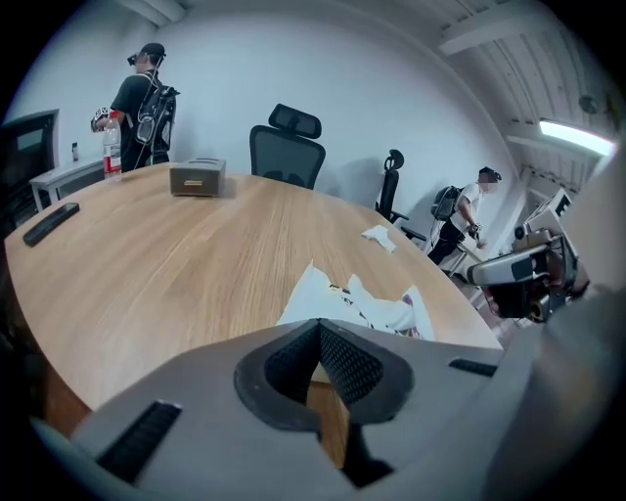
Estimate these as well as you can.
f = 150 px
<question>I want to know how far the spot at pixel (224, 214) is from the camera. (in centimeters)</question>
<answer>Maybe 26.1 centimeters.</answer>
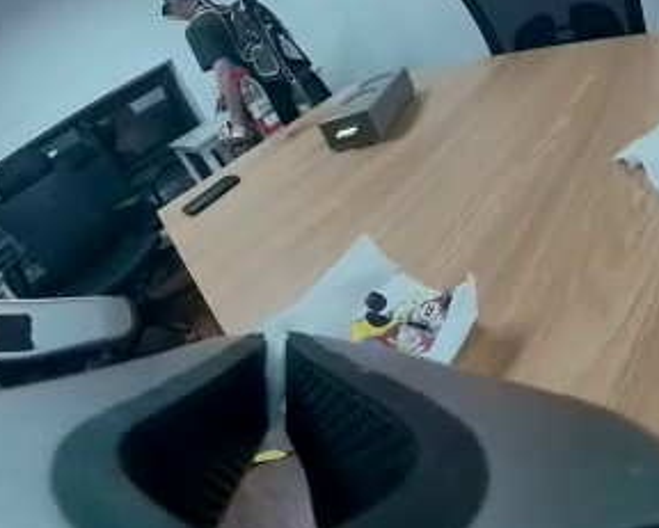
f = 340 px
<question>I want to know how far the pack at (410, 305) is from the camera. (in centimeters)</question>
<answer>Maybe 26.8 centimeters.</answer>
